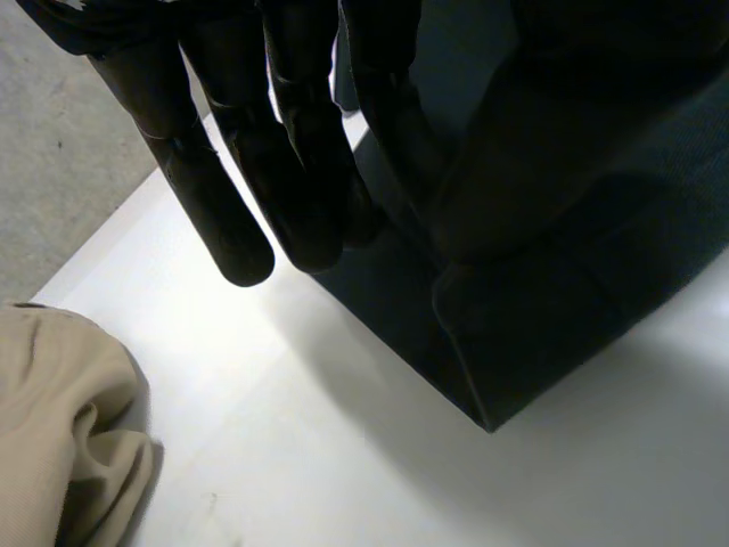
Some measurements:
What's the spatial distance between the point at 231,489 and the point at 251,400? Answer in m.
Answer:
around 0.036 metres
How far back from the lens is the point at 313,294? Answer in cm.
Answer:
around 20.5 centimetres
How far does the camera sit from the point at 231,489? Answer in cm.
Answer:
around 15.8 centimetres
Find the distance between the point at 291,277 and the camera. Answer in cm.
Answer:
around 22.4 centimetres
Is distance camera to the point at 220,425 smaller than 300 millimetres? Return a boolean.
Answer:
true
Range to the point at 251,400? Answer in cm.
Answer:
around 18.4 centimetres
